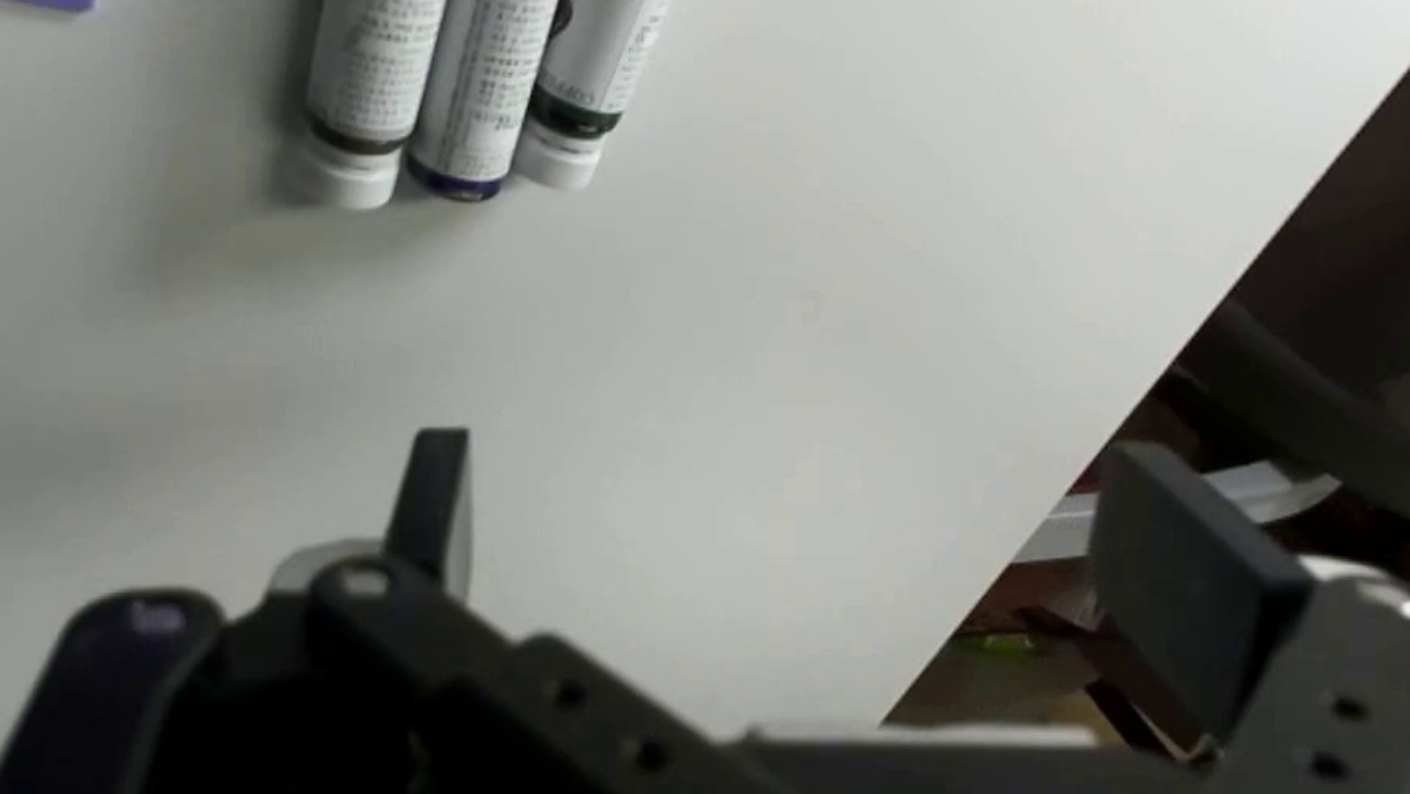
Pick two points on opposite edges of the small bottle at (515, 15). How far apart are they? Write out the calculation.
Physical size ≈ 2.2 cm
Endpoints: (452, 0), (552, 24)
Apparent size = √((552 - 452)² + (24 - 0)²) = 103 px
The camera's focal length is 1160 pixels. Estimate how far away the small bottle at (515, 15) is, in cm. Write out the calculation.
Distance = focal length · physical size / apparent size = 1160 · 2.2 / 103 = 24.8 cm
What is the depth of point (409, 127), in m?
0.254
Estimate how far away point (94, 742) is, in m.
0.091
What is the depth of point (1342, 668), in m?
0.097
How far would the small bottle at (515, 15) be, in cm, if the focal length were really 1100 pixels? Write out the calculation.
Distance = focal length · physical size / apparent size = 1100 · 2.2 / 103 = 23.5 cm
